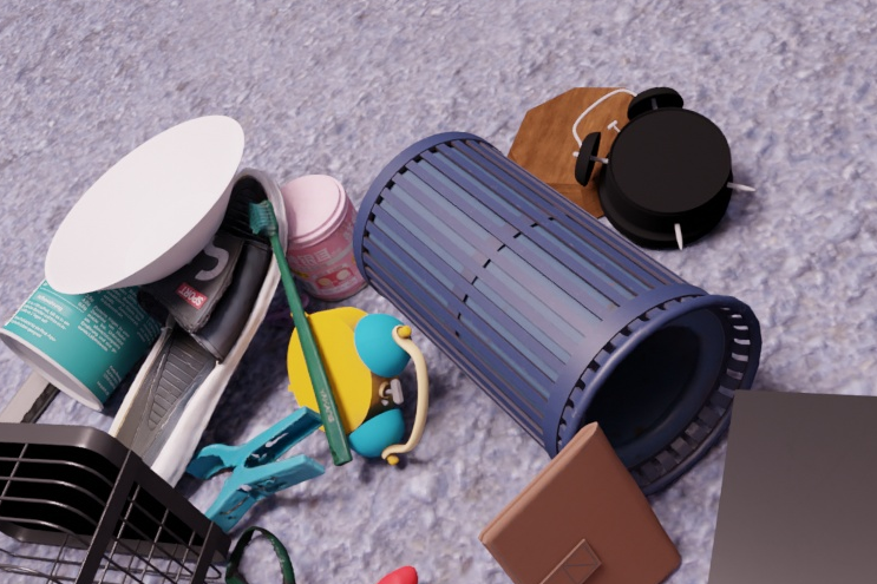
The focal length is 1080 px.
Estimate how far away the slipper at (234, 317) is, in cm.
77.6
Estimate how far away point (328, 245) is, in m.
0.785
